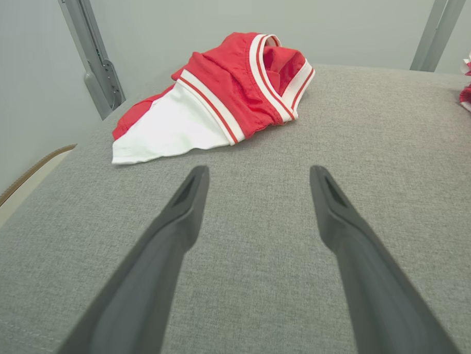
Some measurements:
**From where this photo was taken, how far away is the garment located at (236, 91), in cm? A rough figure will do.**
about 28 centimetres

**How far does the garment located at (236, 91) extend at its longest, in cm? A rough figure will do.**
about 25 centimetres

